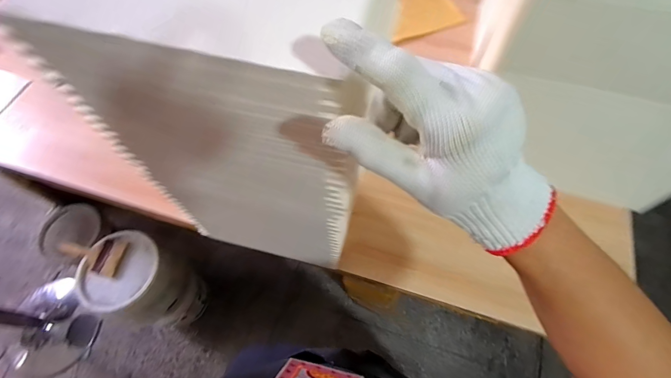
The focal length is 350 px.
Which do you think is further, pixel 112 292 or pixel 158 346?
pixel 158 346

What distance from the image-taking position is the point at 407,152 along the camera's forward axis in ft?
0.655

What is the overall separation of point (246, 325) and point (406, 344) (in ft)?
2.139

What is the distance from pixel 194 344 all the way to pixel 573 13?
1.554 m

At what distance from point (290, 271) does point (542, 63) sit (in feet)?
3.829

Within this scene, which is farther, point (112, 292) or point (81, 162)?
point (112, 292)

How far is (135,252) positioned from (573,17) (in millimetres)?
1218

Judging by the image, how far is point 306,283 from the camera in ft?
4.726

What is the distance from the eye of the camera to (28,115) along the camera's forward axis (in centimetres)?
92.9

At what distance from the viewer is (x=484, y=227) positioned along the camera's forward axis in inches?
8.44

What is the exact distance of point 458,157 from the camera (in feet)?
0.595

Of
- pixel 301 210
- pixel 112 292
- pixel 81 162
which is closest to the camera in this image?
pixel 301 210

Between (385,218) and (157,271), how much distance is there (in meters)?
0.734

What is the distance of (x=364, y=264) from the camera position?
0.672 metres

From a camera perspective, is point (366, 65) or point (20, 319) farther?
point (20, 319)

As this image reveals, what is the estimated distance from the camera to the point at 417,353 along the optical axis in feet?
4.367

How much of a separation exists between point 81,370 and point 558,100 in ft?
5.949

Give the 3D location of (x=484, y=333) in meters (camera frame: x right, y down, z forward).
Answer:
(0.582, 0.565, 1.352)

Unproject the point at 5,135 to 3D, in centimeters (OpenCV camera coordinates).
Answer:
(-87.3, -14.1, 91.4)

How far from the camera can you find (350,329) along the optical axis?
1415 millimetres

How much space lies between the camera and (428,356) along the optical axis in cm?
132.6

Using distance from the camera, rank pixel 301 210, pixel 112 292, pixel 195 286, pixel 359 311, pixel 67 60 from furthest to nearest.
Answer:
pixel 359 311
pixel 195 286
pixel 112 292
pixel 301 210
pixel 67 60

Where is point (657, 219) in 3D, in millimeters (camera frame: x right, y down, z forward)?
(1262, 121, 1356)
